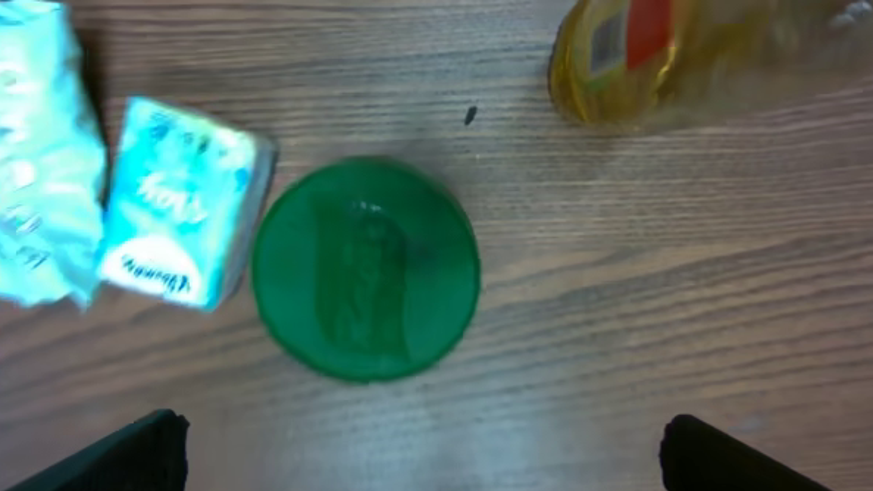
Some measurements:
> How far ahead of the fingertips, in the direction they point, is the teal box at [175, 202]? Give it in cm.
about 10.4 cm
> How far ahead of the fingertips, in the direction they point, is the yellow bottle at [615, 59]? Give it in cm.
about 7.9 cm
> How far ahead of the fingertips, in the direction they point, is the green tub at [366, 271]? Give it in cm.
about 4.7 cm
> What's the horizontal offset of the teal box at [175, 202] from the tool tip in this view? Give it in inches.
left 4.0 in
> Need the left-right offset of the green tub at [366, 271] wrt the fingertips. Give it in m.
left 0.019 m
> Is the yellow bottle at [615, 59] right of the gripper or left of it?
right
